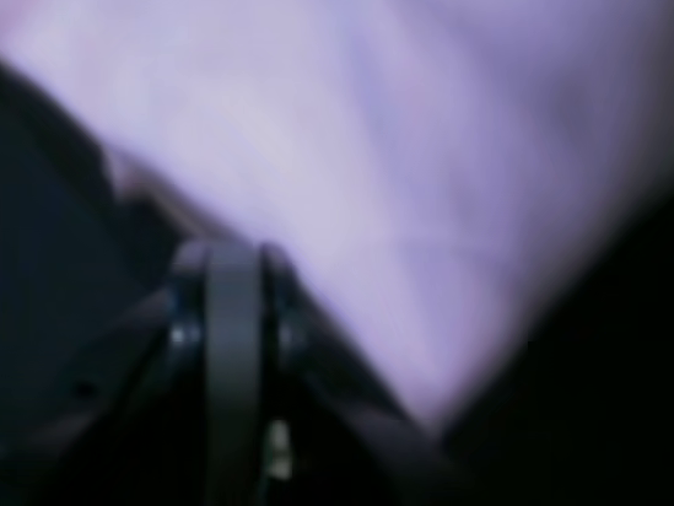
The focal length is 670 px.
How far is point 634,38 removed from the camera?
181 millimetres

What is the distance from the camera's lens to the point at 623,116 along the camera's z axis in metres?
0.179

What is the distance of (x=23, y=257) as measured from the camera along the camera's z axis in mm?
209

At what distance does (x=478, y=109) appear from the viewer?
174 millimetres

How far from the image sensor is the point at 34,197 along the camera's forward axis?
21.3cm

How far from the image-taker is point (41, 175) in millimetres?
214

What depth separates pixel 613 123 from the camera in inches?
7.02
